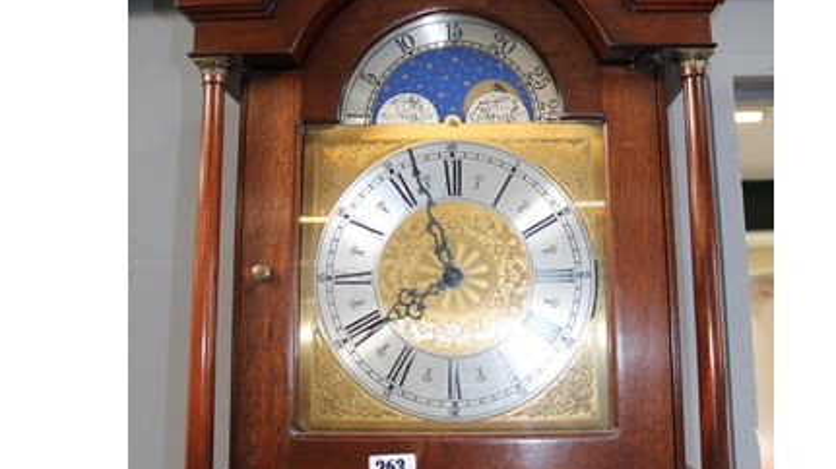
Question: So how far is the blue moon phase dial at (450,76) from the brass clock dial at (456,276)? No need to be exact.
Answer: 181 mm

Question: From the image, estimate how long the blue moon phase dial at (450,76) really is. No need to be exact.
Answer: 181 mm

